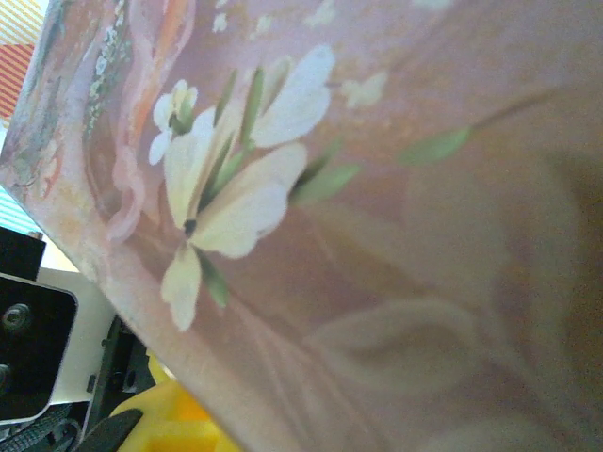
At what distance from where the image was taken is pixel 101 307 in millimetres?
148

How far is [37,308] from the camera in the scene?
122mm

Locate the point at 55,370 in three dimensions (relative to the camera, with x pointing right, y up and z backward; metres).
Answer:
(-0.082, -0.049, -0.125)

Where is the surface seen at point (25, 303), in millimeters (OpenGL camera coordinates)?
(-88, -25, -119)

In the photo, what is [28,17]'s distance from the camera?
47.5 centimetres

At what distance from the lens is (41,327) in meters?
0.123

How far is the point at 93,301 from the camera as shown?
0.145 m

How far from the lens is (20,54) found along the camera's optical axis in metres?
0.482

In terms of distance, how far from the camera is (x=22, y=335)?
0.117m

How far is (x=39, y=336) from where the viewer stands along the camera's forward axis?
12.2 centimetres

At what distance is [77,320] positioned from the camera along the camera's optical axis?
0.457 ft
